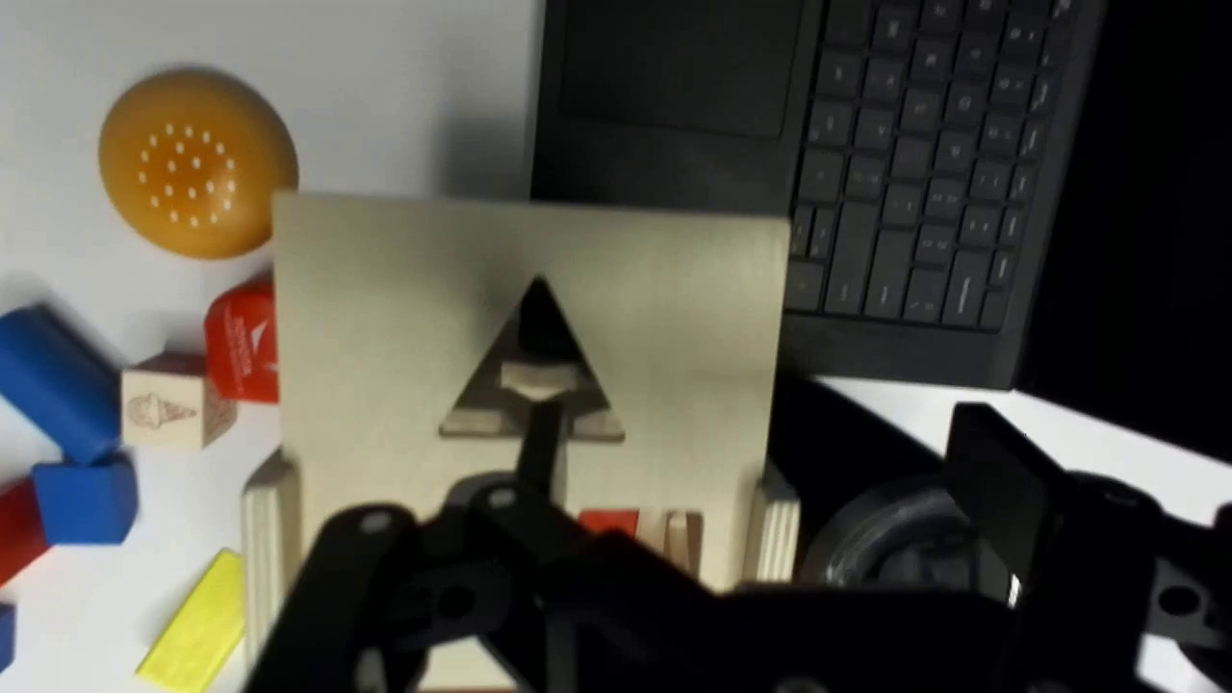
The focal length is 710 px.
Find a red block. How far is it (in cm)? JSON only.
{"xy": [23, 545], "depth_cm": 28.5}
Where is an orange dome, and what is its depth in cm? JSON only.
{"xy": [198, 162], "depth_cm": 26.0}
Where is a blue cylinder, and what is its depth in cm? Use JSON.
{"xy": [58, 383], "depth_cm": 27.0}
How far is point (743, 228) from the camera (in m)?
0.172
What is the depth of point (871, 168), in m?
0.292
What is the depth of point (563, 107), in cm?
27.7
